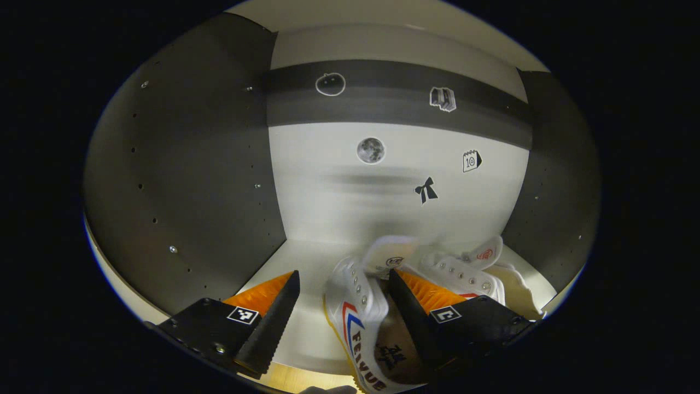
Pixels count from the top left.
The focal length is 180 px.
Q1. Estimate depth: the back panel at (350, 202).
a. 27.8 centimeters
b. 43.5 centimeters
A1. a

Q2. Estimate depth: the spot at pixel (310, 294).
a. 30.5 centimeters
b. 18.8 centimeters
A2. b

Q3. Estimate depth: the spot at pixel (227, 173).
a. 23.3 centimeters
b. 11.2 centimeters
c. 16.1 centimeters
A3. c

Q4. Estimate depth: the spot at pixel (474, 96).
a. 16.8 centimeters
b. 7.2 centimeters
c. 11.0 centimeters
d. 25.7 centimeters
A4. a

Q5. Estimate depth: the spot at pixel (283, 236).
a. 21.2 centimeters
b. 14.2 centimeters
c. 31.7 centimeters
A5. c

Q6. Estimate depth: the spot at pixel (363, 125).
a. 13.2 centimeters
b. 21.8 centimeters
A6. b

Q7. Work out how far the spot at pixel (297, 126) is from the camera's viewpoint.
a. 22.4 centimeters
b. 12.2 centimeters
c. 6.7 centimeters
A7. a

